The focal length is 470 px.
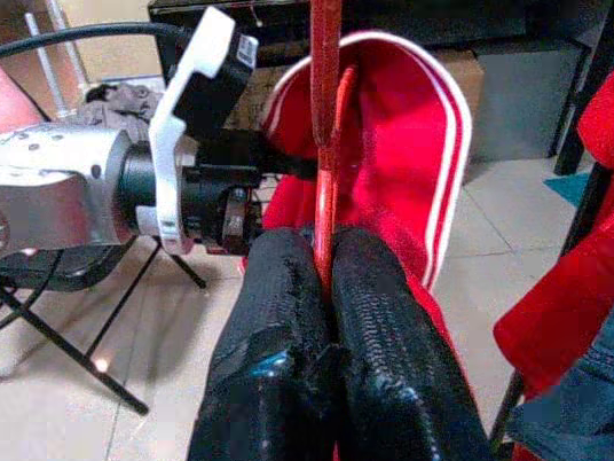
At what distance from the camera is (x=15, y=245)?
229 millimetres

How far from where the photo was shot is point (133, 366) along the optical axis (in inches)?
43.40

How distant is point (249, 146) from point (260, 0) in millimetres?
1079

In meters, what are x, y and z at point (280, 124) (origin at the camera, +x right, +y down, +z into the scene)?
(-0.014, -0.054, 0.233)

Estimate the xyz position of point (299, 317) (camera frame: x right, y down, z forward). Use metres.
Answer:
(-0.001, 0.012, 0.064)

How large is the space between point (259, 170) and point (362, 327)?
0.177 m

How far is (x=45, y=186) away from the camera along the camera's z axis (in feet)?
0.683

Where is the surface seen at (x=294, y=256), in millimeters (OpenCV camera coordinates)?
(-2, 4, 78)

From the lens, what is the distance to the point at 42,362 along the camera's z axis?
1.127 m

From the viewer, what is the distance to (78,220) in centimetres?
22.9

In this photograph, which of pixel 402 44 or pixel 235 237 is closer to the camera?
pixel 402 44

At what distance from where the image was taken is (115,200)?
0.756 feet

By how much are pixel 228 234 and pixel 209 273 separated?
3.689 feet

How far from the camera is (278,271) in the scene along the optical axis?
0.073m

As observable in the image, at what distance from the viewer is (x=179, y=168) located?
0.716 feet

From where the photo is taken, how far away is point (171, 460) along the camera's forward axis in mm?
911

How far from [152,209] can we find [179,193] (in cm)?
2.1

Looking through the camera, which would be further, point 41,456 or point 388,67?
point 41,456

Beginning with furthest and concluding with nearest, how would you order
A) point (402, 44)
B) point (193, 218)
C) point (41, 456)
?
point (41, 456), point (193, 218), point (402, 44)

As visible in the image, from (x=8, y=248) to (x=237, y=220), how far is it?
11.9 centimetres

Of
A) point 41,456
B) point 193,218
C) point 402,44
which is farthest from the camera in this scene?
point 41,456

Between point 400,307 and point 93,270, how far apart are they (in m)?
0.823

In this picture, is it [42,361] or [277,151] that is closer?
[277,151]
